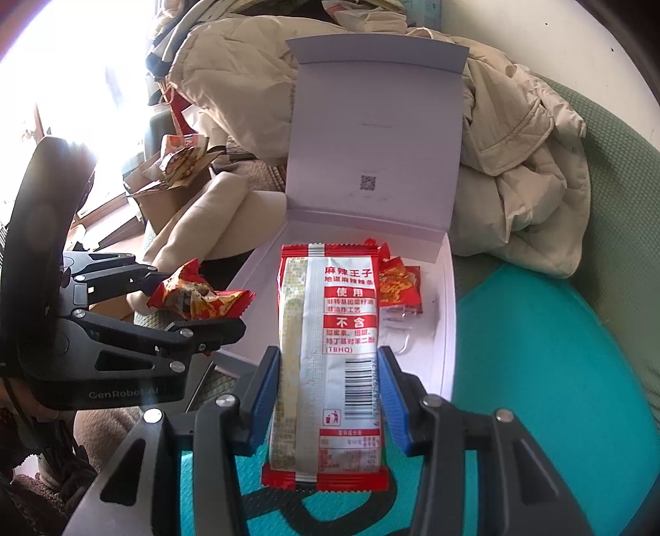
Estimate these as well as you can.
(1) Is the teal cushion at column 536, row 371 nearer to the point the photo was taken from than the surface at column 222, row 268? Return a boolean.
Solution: True
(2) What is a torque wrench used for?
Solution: It is used to tighten bolts or nuts to a specific torque.
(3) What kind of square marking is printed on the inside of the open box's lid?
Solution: A small QR code
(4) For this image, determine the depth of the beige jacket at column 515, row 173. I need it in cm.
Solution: 26.7
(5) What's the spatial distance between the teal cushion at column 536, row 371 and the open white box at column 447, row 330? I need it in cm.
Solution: 15.0
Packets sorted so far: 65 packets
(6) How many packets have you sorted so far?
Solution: I have sorted 65 packets so far.
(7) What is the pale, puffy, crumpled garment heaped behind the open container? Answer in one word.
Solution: Jacket
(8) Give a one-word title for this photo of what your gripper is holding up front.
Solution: Snack
